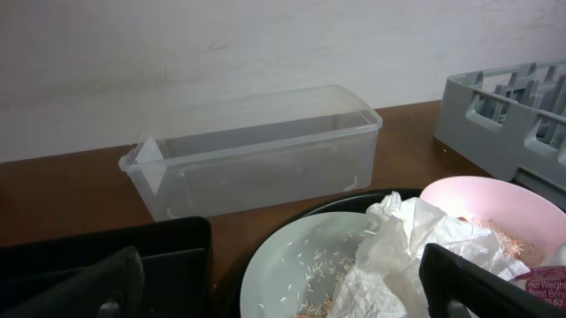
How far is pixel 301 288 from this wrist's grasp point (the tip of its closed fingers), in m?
0.19

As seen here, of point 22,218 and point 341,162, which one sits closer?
point 341,162

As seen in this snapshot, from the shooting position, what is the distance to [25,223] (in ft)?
1.32

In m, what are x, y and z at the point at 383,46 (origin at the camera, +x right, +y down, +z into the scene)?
(0.197, -0.225, 0.566)

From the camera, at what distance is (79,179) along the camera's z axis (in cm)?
49.7

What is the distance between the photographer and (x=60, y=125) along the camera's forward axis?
566mm

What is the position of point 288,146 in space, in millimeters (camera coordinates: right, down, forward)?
(6, -15, 321)

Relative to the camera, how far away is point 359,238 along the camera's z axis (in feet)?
1.02

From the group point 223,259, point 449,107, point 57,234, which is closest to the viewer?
point 223,259

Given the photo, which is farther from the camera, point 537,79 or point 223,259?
point 537,79

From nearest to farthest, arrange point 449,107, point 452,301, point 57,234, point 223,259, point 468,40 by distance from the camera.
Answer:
point 452,301, point 223,259, point 57,234, point 449,107, point 468,40

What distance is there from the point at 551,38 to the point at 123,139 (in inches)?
36.30

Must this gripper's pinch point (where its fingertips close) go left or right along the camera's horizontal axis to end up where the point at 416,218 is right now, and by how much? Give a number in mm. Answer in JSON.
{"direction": "right", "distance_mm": 101}

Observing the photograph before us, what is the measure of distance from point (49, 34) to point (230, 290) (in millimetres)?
525

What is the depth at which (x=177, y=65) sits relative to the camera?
0.54 metres

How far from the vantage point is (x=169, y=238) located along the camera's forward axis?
12.55 inches

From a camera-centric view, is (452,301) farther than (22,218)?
No

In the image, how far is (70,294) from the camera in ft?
0.21

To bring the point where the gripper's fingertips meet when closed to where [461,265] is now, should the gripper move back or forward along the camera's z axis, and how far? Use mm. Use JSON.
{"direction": "back", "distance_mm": 20}

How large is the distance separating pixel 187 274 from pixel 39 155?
51.9 cm

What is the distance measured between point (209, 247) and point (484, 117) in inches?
15.90

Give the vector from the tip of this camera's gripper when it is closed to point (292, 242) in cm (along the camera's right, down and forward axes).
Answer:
(1.0, 5.5, 21.5)

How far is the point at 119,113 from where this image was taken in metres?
0.57

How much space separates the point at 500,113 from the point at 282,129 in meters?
0.32

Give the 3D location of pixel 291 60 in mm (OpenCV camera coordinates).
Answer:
(15, -194, 559)

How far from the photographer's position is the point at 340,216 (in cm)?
32.7

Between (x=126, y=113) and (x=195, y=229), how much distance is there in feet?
1.24
